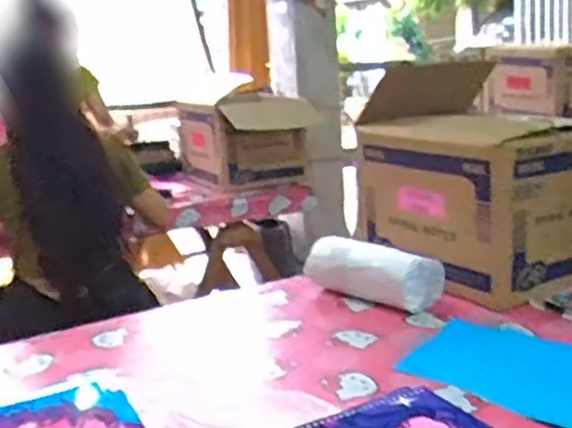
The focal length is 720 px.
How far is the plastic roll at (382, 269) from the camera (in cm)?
138.0
